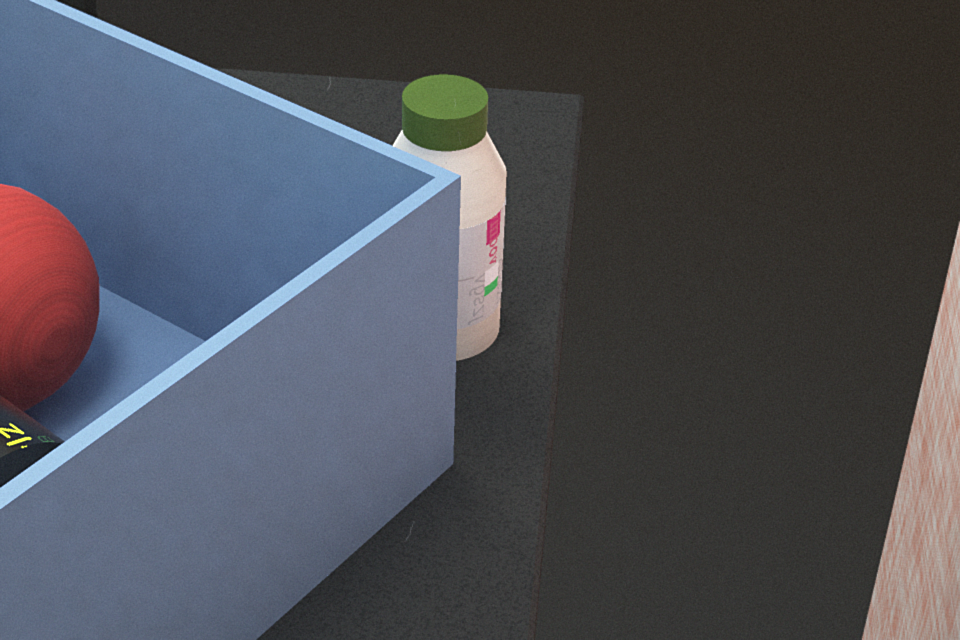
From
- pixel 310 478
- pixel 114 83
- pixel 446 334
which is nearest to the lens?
pixel 310 478

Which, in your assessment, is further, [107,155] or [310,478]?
[107,155]

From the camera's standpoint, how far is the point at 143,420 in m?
0.472

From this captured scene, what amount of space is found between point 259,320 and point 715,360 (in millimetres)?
1334

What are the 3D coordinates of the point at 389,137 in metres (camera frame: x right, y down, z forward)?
(-0.040, -0.080, 0.797)

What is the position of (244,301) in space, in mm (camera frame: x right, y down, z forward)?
(-84, -7, 649)

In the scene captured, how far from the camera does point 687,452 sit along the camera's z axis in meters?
1.690

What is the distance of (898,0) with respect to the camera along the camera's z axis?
2.409m

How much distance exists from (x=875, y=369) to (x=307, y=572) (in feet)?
4.260

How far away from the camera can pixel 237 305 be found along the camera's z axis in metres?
0.653

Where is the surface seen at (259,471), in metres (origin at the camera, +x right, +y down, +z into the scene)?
(-0.064, 0.044, 0.529)

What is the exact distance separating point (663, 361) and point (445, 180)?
4.124 feet

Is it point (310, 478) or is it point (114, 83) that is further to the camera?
point (114, 83)

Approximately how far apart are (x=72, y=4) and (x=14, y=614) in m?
1.631

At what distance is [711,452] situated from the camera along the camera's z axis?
169.1 cm

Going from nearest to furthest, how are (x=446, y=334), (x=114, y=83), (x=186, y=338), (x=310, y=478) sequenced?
(x=310, y=478), (x=446, y=334), (x=114, y=83), (x=186, y=338)

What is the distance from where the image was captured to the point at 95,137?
2.148 ft

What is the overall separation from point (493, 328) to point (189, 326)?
114 mm

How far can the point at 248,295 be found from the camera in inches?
25.43

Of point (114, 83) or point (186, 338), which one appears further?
point (186, 338)

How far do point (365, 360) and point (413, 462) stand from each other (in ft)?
0.212

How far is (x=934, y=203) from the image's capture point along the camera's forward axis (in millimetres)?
2030

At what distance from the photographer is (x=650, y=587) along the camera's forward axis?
1.553 meters
